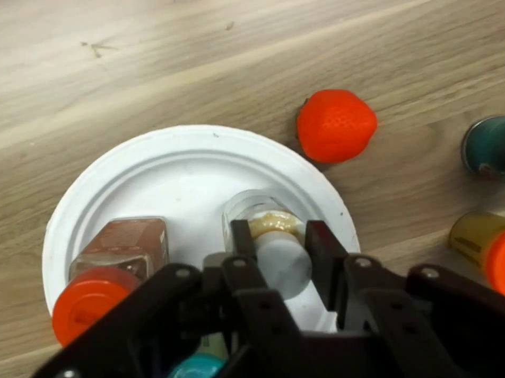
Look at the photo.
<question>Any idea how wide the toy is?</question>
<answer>0.044 m</answer>
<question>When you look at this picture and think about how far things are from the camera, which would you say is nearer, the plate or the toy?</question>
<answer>the toy</answer>
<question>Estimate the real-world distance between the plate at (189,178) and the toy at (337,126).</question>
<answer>0.103 m</answer>
